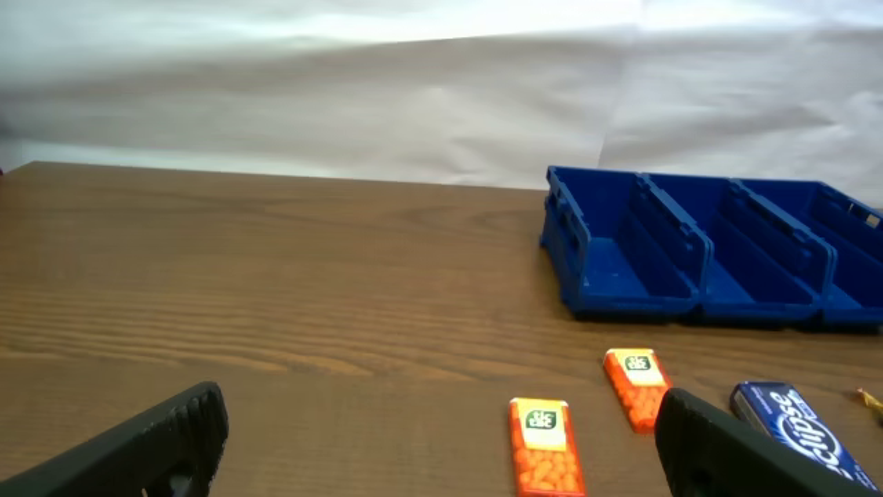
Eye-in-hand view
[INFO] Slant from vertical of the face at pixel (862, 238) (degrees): 5
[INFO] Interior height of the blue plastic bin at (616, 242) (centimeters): 8
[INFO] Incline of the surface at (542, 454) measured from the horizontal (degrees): 4
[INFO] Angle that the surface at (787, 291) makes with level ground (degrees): 85
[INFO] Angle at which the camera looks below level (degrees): 31
